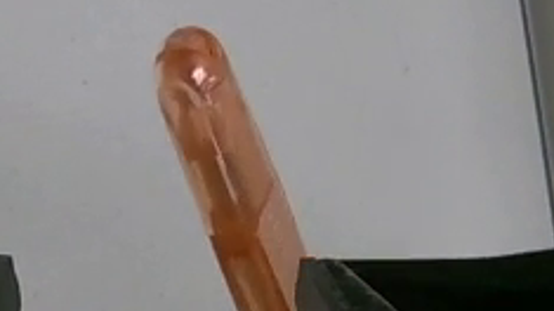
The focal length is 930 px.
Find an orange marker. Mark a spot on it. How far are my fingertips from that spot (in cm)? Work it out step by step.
Where the fingertips would meet: pixel (154, 274), depth: about 14.9 cm
Orange marker: pixel (222, 154), depth: about 17.2 cm
Forward = object depth - fingertip depth = 17.2 - 14.9 = 2.3 cm
Right of the fingertips: about 1.2 cm
Down from the fingertips: about -2.0 cm
Distance = sqrt(forward^2 + right^2 + down^2) = sqrt(2.3^2 + 1.2^2 + (-2.0)^2) = 3.3 cm
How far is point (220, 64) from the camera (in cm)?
17.1
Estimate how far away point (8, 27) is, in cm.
33.4
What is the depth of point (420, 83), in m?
0.553
